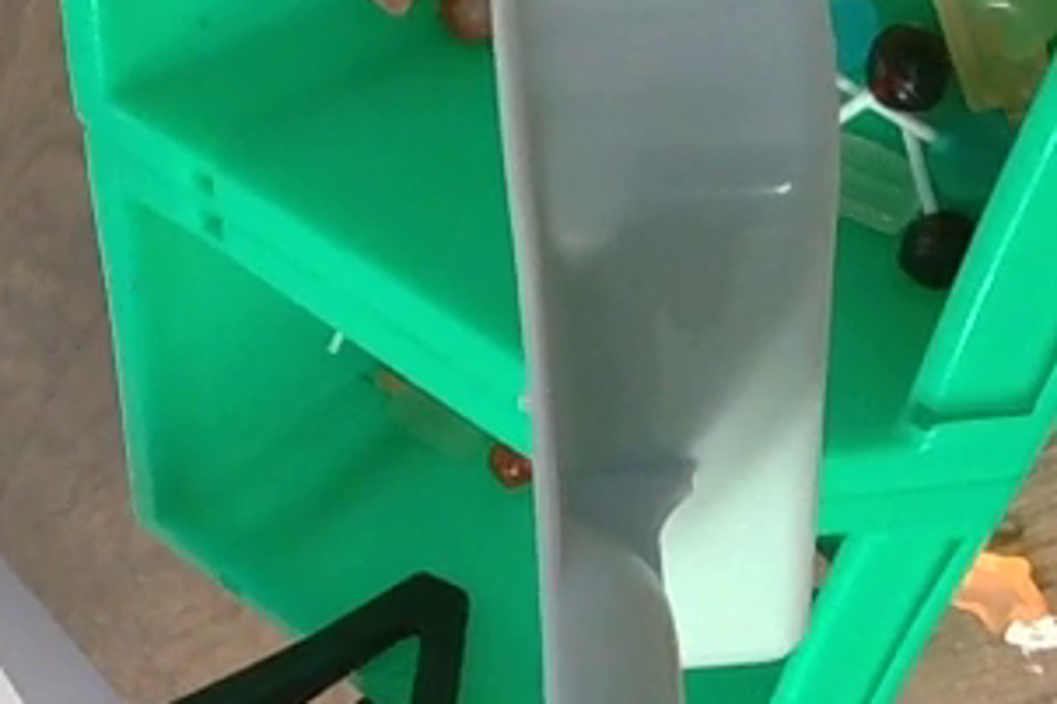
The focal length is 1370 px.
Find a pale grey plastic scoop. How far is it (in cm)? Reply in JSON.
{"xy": [659, 5], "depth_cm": 9.2}
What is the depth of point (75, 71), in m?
0.248
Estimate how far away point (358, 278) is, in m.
0.233
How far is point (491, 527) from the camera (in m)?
0.346
